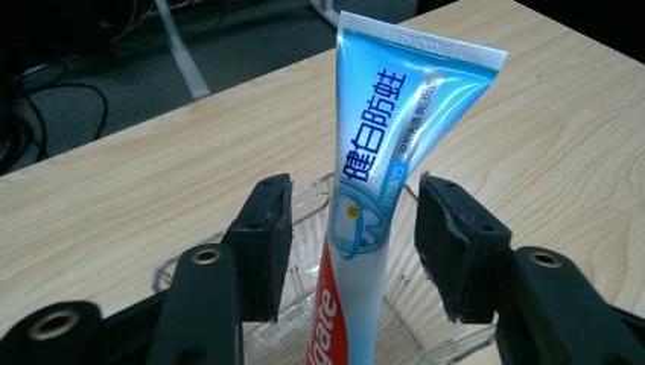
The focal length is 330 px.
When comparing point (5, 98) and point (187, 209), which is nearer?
point (187, 209)

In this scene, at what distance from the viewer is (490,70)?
0.299ft

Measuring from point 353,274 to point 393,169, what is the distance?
5.0cm

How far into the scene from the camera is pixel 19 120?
1.194 metres

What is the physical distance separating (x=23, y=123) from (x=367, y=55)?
154.4 centimetres

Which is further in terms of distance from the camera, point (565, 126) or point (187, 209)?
point (565, 126)

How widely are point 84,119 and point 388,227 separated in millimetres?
1457

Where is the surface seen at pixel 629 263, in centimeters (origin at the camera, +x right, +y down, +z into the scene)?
(22.7, 6.0, 24.3)

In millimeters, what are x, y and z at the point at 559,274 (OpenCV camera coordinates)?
(44, 17, 61)

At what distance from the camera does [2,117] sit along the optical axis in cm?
113.5

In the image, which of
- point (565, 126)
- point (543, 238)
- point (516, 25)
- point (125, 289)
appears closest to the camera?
point (125, 289)

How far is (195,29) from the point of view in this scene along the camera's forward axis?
1548 millimetres

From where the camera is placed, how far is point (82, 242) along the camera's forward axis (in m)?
0.257

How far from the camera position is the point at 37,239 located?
259 millimetres

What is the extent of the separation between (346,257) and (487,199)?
7.90 inches

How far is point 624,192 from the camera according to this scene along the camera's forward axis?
11.00 inches

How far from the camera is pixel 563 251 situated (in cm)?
25.0
